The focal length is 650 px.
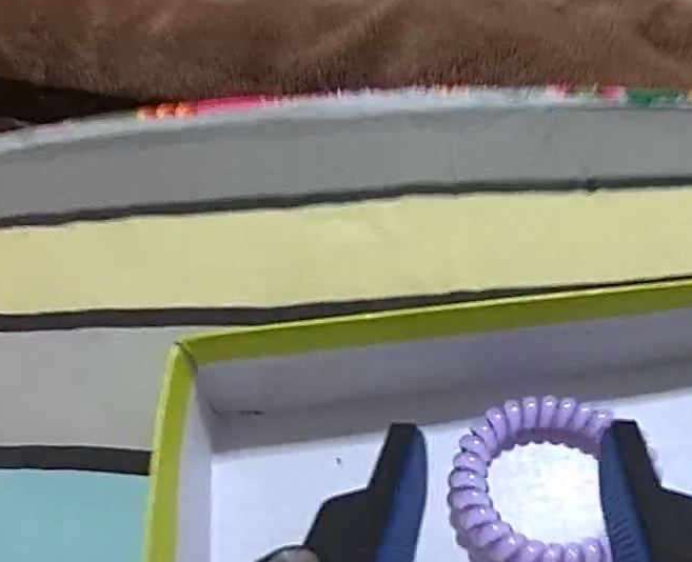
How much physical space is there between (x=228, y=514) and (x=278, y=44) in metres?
0.375

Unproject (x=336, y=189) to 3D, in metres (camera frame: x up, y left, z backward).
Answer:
(0.034, 0.004, -0.240)

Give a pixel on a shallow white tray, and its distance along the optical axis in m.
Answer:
(179, 474), 0.147 m

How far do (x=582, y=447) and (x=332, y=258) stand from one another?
10.3 centimetres

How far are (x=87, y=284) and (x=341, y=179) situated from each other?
103mm

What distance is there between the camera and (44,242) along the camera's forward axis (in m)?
0.238

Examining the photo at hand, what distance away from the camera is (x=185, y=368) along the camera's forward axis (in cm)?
16.2

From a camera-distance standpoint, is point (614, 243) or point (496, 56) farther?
point (496, 56)

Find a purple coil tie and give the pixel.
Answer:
(518, 540)

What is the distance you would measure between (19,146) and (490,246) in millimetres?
227

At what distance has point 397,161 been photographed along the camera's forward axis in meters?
0.248

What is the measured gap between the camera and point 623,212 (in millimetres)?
220

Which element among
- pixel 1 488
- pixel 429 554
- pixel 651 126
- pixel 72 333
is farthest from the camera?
pixel 651 126

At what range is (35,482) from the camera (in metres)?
0.171

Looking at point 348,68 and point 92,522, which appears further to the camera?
point 348,68

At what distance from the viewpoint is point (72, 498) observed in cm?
16.7

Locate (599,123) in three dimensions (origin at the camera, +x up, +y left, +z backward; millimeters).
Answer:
(68, -105, -253)

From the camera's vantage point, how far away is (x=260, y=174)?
25.0 cm

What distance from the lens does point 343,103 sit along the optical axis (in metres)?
0.277
